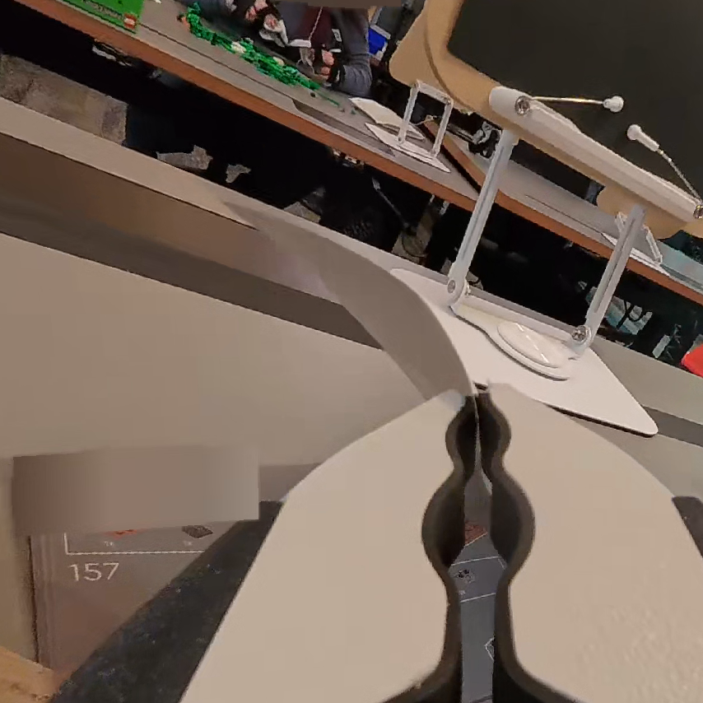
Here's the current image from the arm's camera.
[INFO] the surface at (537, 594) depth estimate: 7.4 cm
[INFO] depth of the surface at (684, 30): 49.5 cm
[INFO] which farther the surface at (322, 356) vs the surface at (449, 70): the surface at (449, 70)
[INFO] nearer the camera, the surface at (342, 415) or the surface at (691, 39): the surface at (342, 415)
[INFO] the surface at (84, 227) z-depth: 40.7 cm
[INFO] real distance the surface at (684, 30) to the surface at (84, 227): 43.8 cm
